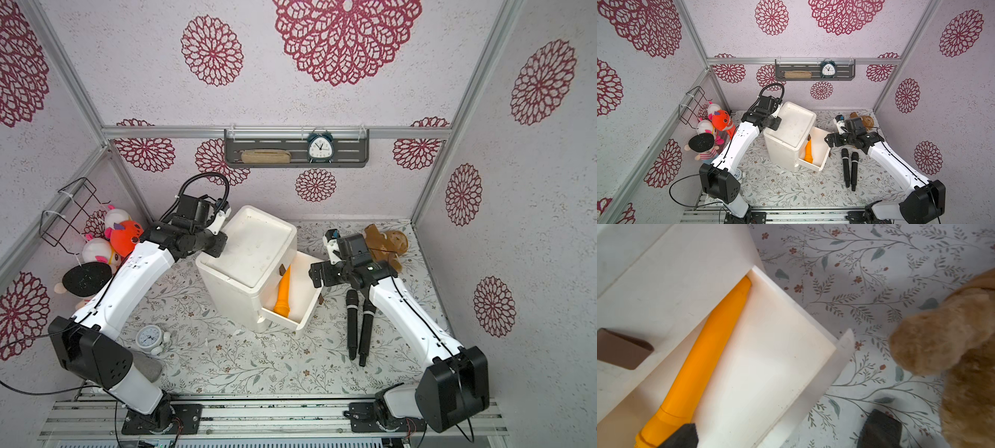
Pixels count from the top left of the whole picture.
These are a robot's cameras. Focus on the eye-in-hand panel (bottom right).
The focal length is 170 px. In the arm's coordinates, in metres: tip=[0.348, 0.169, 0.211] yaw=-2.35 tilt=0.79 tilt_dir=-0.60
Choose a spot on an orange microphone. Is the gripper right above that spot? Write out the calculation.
Orange microphone: at (704, 355)
Going straight down, the gripper lands at: (792, 422)
Error right in the image ≈ -0.104 m
Error up in the image ≈ 0.060 m
Image right, in the arm's axes = (cos(yaw), sin(yaw)) = (cos(-2.35), sin(-2.35)) = (-0.703, -0.711)
Image up, in the arm's axes = (-sin(yaw), cos(yaw)) = (0.711, -0.703)
Move = error right × image right + error up × image up = -0.104 × (-0.703, -0.711) + 0.060 × (0.711, -0.703) = (0.116, 0.032) m
Target = tip + move = (0.348, 0.169) + (0.116, 0.032) = (0.464, 0.201) m
Length of the move = √(0.116² + 0.032²) = 0.120 m
Lined up (within 0.02 m)? 0.120 ≥ 0.02, so no
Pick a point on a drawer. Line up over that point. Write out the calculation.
Drawer: at (775, 358)
Going straight down, the gripper lands at: (792, 422)
Error right in the image ≈ -0.027 m
Error up in the image ≈ 0.062 m
Image right, in the arm's axes = (cos(yaw), sin(yaw)) = (cos(-2.35), sin(-2.35)) = (-0.703, -0.711)
Image up, in the arm's axes = (-sin(yaw), cos(yaw)) = (0.711, -0.703)
Move = error right × image right + error up × image up = -0.027 × (-0.703, -0.711) + 0.062 × (0.711, -0.703) = (0.063, -0.024) m
Target = tip + move = (0.348, 0.169) + (0.063, -0.024) = (0.411, 0.145) m
Length of the move = √(0.063² + (-0.024)²) = 0.067 m
Lined up before moving (within 0.02 m)? 0.067 ≥ 0.02, so no
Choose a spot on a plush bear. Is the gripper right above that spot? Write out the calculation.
Plush bear: at (977, 358)
Going straight down, the gripper lands at: (792, 422)
Error right in the image ≈ 0.208 m
Error up in the image ≈ 0.059 m
Image right, in the arm's axes = (cos(yaw), sin(yaw)) = (cos(-2.35), sin(-2.35)) = (-0.703, -0.711)
Image up, in the arm's axes = (-sin(yaw), cos(yaw)) = (0.711, -0.703)
Move = error right × image right + error up × image up = 0.208 × (-0.703, -0.711) + 0.059 × (0.711, -0.703) = (-0.104, -0.189) m
Target = tip + move = (0.348, 0.169) + (-0.104, -0.189) = (0.244, -0.020) m
Length of the move = √((-0.104)² + (-0.189)²) = 0.216 m
Lined up (within 0.02 m)? 0.216 ≥ 0.02, so no
